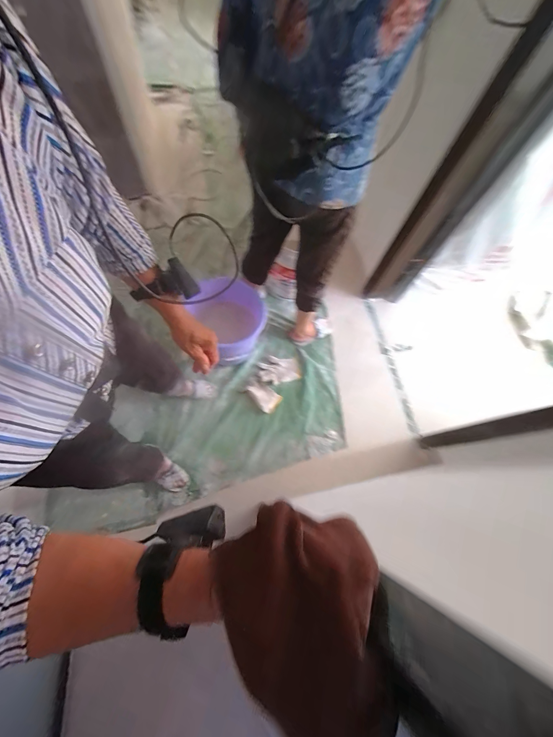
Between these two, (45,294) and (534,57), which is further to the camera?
(534,57)

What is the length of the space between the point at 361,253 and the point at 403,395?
798 millimetres

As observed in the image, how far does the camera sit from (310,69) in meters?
0.56

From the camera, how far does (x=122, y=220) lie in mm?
380

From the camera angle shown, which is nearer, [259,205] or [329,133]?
[329,133]

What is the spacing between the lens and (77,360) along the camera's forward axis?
0.25 m

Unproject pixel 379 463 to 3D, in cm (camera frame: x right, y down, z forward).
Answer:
(51.9, 47.6, 138.3)

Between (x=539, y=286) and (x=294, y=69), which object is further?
(x=539, y=286)

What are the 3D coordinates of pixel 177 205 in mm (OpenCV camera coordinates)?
(-632, -1045, 1752)

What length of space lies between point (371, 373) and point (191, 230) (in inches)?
52.95

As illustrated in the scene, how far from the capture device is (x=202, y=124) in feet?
6.53

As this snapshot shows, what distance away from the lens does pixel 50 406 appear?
9.46 inches

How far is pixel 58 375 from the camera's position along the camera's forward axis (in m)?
0.24

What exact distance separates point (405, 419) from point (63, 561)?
4.495ft

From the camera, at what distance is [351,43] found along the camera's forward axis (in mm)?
497

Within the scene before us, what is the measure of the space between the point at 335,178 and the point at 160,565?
0.80 meters

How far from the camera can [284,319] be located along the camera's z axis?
145.9cm

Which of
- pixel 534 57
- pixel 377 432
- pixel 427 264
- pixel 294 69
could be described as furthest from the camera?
pixel 377 432

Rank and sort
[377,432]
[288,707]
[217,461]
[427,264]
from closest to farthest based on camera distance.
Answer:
[288,707]
[217,461]
[427,264]
[377,432]

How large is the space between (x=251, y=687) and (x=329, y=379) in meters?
1.22

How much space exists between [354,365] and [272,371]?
1.503ft

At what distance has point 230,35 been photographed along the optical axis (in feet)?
2.20

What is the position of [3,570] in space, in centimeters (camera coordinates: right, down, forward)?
(-22.1, 16.3, 22.0)
